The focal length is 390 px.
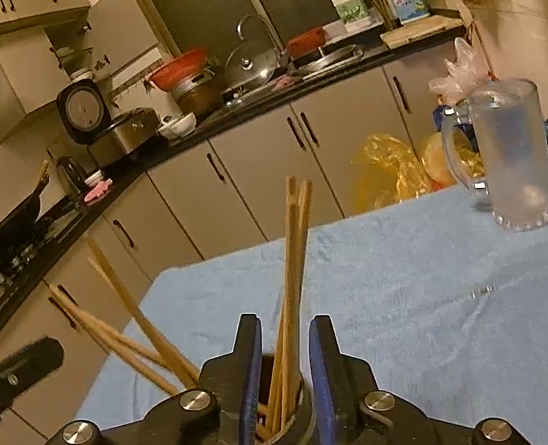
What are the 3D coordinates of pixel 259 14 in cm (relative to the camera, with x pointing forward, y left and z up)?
(174.7, 7.8, 105.9)

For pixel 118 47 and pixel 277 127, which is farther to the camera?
pixel 118 47

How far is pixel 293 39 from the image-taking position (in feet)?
5.842

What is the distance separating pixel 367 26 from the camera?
5.269 feet

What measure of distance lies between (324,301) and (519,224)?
24.1cm

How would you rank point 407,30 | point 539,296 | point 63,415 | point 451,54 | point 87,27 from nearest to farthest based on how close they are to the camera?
point 539,296
point 63,415
point 451,54
point 407,30
point 87,27

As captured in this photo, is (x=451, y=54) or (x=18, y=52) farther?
(x=18, y=52)

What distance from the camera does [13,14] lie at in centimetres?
123.1

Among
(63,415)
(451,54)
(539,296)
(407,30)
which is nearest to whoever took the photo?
(539,296)

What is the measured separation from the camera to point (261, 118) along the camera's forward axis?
1.421 meters

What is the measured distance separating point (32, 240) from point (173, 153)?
2.258 ft

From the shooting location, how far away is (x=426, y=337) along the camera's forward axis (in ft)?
1.040

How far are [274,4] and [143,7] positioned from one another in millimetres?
711

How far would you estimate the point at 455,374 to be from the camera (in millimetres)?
270

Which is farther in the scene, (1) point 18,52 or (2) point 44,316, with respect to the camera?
(1) point 18,52

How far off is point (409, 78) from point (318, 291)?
1.056 meters

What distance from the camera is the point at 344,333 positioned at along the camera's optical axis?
371 mm

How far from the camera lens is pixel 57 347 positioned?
0.180 m

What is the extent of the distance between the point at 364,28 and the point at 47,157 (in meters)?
1.698

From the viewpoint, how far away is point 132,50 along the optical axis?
1867 millimetres

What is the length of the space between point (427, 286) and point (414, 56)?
107.8cm

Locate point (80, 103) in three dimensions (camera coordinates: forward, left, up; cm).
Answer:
(161.7, 92.9, 57.4)

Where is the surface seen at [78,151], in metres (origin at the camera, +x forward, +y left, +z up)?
(1.803, 1.021, 0.373)
